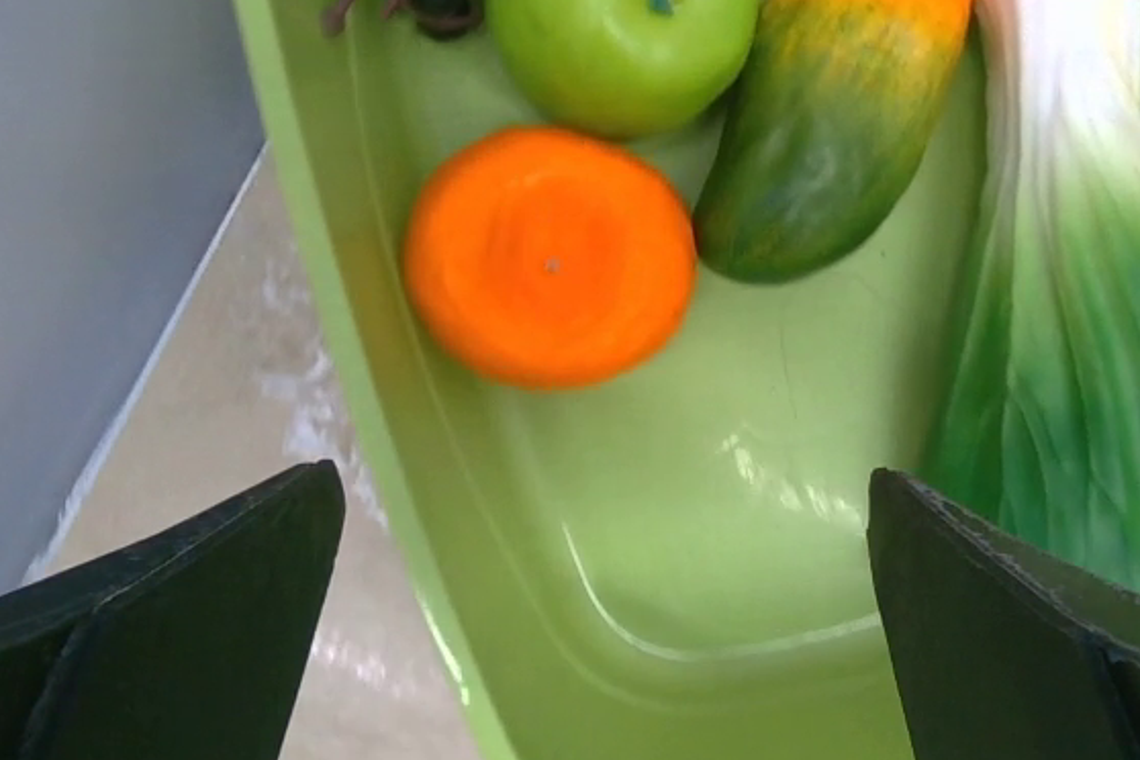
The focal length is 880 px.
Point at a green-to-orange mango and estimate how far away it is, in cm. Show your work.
Position in the image: (865, 15)
Edge pixels: (744, 68), (928, 135)
Apparent size = √((928 − 744)² + (135 − 68)²) = 196 px
True size ≈ 5.7 cm
Distance = focal length × true size / apparent size = 880 × 5.7 / 196 = 25.6 cm
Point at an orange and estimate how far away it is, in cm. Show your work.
Position in the image: (552, 233)
Edge pixels: (410, 218), (686, 301)
Apparent size = √((686 − 410)² + (301 − 218)²) = 288 px
True size ≈ 8.0 cm
Distance = focal length × true size / apparent size = 880 × 8.0 / 288 = 24.4 cm
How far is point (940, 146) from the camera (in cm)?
29.9
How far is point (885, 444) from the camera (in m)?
0.303
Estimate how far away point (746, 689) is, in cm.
29.5
